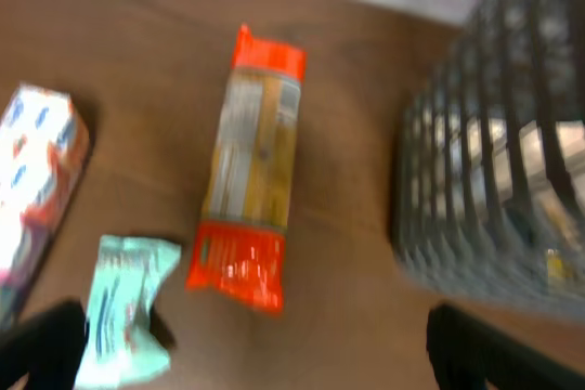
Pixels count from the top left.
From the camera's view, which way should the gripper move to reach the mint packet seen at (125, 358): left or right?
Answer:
left
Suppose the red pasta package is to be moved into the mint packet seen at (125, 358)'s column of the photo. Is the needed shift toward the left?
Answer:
yes
